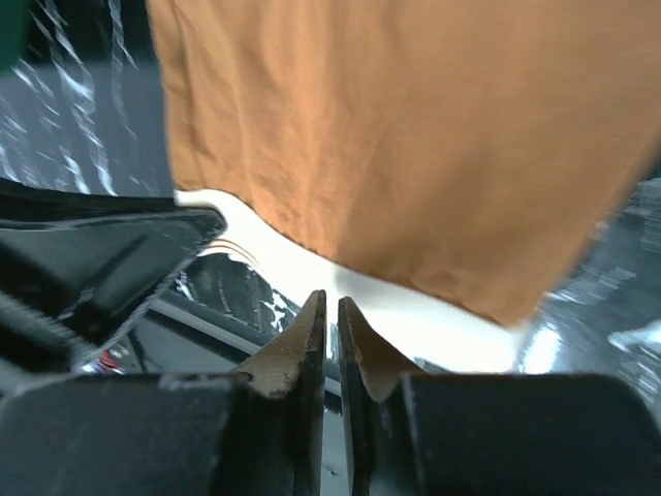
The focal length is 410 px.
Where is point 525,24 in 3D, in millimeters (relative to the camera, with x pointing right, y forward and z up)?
(49, 103, 59)

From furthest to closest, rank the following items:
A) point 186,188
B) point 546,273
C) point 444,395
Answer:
1. point 186,188
2. point 546,273
3. point 444,395

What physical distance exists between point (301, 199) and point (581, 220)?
3.97 inches

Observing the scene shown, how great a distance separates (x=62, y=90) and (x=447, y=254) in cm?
23.0

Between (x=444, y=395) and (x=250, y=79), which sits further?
(x=250, y=79)

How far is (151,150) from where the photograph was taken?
0.694 ft

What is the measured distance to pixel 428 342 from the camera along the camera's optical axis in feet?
0.570

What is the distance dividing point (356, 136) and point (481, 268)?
0.064m

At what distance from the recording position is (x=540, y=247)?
130 mm

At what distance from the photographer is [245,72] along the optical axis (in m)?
0.149

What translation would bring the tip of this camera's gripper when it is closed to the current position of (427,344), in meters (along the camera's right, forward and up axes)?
(0.042, 0.026, -0.021)

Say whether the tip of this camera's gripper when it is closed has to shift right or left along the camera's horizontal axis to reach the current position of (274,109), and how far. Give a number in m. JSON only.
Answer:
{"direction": "left", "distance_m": 0.021}

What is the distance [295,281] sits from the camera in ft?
0.649

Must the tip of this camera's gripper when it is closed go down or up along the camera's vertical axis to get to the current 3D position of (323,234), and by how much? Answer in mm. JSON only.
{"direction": "up", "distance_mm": 27}

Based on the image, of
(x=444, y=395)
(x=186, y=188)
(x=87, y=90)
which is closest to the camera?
(x=444, y=395)

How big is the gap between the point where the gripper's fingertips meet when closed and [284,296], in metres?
0.070

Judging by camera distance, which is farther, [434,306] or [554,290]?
[434,306]

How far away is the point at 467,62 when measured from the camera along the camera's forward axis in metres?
0.114

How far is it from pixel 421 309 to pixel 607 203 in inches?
3.02

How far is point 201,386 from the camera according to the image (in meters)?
0.035

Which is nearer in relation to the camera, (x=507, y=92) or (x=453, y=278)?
(x=507, y=92)

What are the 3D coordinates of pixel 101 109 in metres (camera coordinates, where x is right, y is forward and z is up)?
(-0.126, 0.216, 0.077)

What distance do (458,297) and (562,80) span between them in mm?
81

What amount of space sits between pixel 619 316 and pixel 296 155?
0.125 metres

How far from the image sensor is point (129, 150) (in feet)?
0.727

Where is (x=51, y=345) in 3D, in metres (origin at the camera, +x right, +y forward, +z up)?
(-0.117, 0.165, -0.038)

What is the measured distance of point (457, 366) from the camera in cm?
17.3
